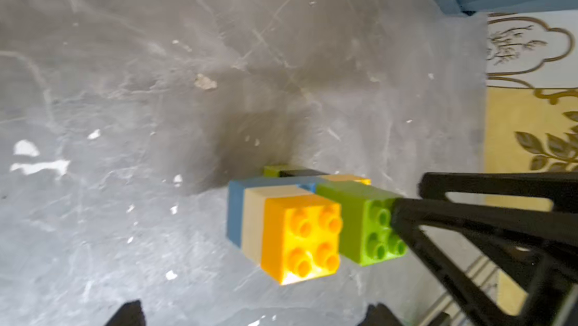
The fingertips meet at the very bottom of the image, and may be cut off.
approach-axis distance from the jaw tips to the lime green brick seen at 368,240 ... 7.7 centimetres.
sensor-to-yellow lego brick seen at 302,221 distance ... 16.1 centimetres.
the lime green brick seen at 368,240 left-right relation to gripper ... Right.
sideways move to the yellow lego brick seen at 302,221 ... Right: 2.5 centimetres.
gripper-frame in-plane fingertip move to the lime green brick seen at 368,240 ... Right: 6.3 centimetres, down: 4.4 centimetres.
